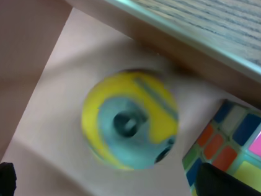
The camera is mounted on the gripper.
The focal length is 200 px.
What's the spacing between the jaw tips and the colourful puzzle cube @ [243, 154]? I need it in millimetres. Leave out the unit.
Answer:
64
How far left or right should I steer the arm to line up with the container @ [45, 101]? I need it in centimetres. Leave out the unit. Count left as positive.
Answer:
+4.9
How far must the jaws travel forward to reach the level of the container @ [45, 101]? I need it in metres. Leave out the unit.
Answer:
0.083
